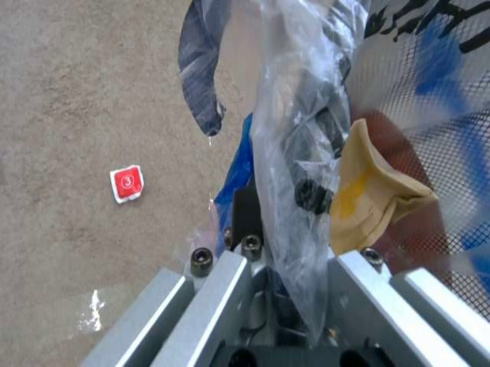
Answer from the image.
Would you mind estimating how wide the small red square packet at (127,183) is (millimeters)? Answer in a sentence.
A grasp on the small red square packet at (127,183) requires a jaw opening of about 50 mm.
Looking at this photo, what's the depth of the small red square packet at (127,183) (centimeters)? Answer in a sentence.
From the viewpoint of this photo, the small red square packet at (127,183) is 40.7 cm away.
